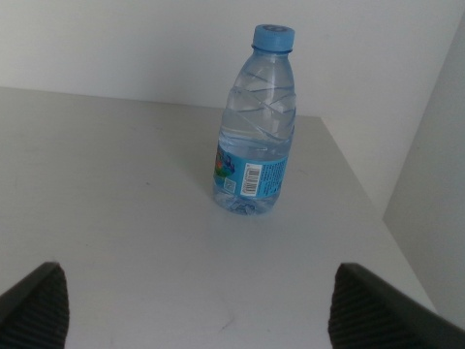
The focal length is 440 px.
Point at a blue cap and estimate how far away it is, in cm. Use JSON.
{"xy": [272, 39], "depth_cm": 34.4}
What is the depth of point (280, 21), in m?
0.574
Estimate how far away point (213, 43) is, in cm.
59.1
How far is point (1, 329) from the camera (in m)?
0.081
